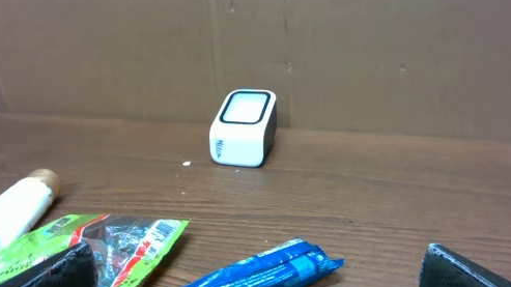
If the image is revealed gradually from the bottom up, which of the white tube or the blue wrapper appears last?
the white tube
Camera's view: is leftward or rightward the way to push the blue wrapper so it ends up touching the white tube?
leftward
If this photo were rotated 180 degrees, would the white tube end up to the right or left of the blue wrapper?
right
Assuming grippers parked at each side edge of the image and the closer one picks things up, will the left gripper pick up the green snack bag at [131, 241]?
yes
